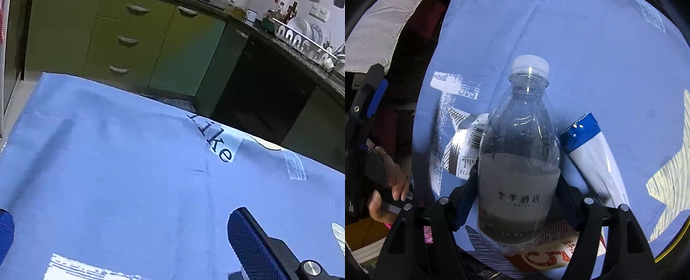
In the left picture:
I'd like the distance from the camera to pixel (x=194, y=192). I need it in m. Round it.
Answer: It's roughly 0.29 meters from the lens.
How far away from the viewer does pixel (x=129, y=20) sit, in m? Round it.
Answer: It's about 1.54 meters away.
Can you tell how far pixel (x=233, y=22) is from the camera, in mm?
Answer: Pixel (x=233, y=22) sits about 1682 millimeters away.
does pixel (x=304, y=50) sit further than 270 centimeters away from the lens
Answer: nope
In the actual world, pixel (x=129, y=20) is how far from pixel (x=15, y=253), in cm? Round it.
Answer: Close to 162 centimeters.
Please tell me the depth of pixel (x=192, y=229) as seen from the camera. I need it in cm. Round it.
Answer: That's 25 centimeters.
